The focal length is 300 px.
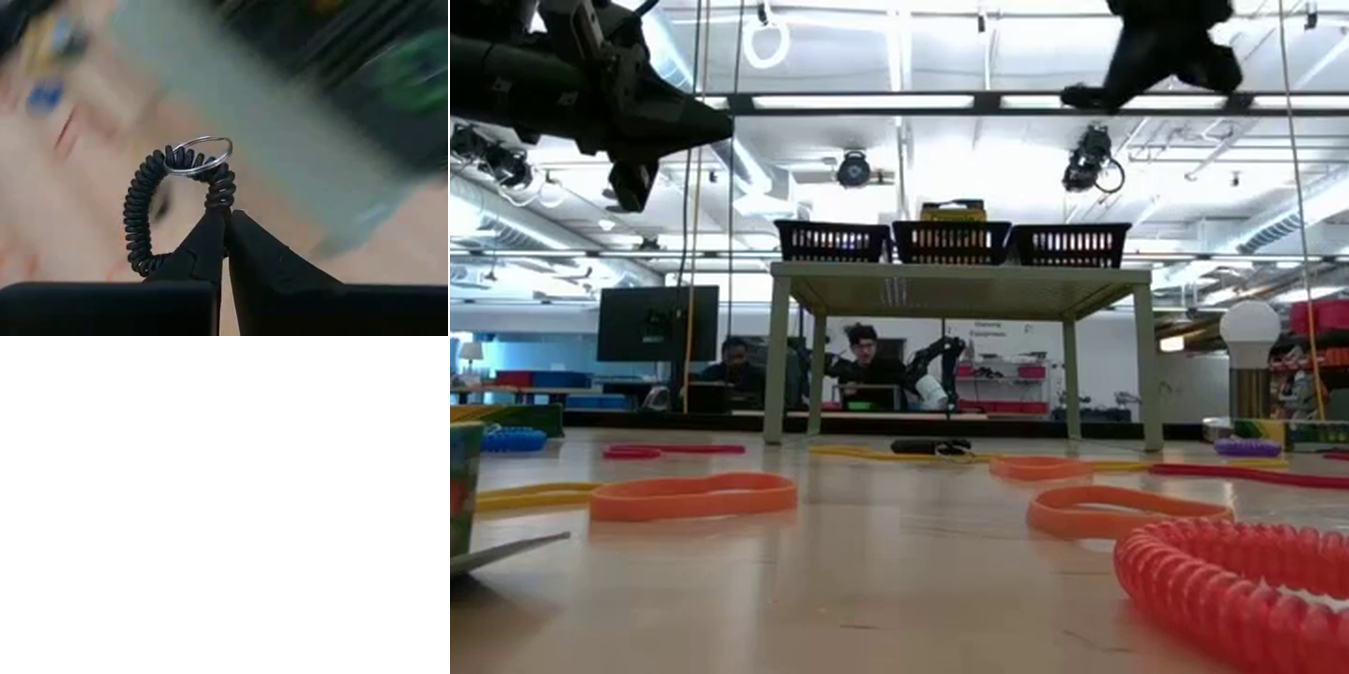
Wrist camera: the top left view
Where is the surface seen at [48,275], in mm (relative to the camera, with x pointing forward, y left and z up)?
(388, 238, -147)

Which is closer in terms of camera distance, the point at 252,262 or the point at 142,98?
the point at 252,262

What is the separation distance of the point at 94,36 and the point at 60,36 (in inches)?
2.16

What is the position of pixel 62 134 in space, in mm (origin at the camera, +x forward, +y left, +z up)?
(452, 254, 52)

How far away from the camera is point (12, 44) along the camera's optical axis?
516mm

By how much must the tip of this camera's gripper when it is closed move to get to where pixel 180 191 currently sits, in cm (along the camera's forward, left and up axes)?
(29.0, 6.0, -1.3)

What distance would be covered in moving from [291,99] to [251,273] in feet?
1.232

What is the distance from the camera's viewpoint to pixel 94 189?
0.416 meters

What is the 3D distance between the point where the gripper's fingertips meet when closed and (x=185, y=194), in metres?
0.293

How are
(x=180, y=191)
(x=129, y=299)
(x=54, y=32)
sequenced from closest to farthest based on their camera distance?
(x=129, y=299) < (x=180, y=191) < (x=54, y=32)

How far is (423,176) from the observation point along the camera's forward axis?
36.7cm

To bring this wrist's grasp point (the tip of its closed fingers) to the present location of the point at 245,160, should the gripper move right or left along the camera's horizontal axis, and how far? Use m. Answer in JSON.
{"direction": "right", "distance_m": 0.026}

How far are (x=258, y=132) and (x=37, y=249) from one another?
0.348 meters

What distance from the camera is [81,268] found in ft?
1.266

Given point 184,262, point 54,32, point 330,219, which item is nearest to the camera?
point 184,262

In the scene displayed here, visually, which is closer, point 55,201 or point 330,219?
point 330,219

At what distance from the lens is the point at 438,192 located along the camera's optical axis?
35.9 centimetres

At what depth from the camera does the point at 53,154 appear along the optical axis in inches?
17.44

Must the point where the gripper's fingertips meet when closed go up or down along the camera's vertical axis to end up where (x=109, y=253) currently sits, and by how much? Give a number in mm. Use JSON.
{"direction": "down", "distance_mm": 94}

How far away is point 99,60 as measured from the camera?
48.4 cm

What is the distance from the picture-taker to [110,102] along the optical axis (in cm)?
45.6

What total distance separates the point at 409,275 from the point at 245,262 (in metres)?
0.337

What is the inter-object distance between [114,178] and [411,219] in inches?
14.76

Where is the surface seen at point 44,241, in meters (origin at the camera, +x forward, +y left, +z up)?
(0.404, 0.254, -0.104)

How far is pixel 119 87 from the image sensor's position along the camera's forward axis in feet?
1.516

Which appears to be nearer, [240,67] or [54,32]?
[240,67]

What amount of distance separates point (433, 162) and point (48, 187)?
1.671 ft
